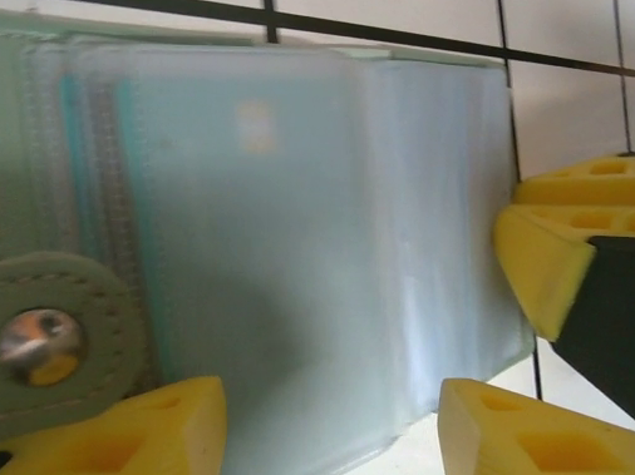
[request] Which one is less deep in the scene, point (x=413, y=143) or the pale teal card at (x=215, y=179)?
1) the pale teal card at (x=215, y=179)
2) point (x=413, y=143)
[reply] 1
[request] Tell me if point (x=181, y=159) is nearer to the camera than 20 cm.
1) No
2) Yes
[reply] 2
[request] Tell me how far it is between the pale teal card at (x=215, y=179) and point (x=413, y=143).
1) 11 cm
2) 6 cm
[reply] 2
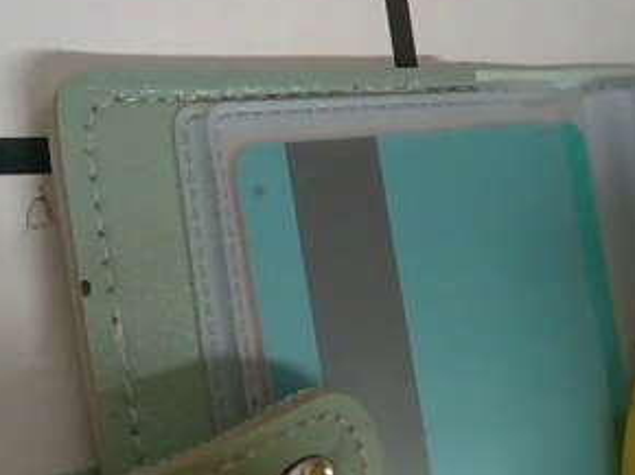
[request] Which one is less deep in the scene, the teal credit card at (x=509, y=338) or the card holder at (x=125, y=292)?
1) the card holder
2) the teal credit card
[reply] 1
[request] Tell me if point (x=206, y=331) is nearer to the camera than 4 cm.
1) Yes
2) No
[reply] 2
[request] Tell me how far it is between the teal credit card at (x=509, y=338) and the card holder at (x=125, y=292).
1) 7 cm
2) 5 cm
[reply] 2
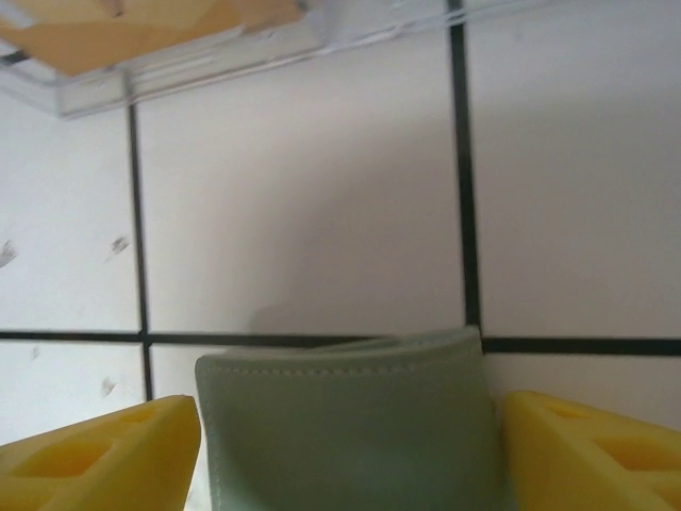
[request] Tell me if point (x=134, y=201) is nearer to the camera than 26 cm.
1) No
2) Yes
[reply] 2
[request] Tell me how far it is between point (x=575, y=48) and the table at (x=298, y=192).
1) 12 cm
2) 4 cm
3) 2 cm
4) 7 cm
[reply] 4
